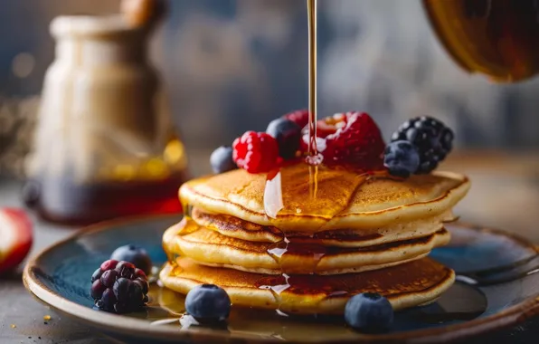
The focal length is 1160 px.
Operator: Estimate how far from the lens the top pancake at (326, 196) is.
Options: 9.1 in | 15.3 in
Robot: 15.3 in
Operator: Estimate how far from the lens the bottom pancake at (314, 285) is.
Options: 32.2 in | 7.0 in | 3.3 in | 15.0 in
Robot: 15.0 in
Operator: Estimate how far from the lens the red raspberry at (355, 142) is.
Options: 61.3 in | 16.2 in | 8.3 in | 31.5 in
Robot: 16.2 in
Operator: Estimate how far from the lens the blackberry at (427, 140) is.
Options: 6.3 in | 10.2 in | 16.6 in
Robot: 16.6 in
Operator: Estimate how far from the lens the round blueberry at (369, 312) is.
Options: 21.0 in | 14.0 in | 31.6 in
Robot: 14.0 in
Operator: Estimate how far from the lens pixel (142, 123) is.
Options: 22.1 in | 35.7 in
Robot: 22.1 in
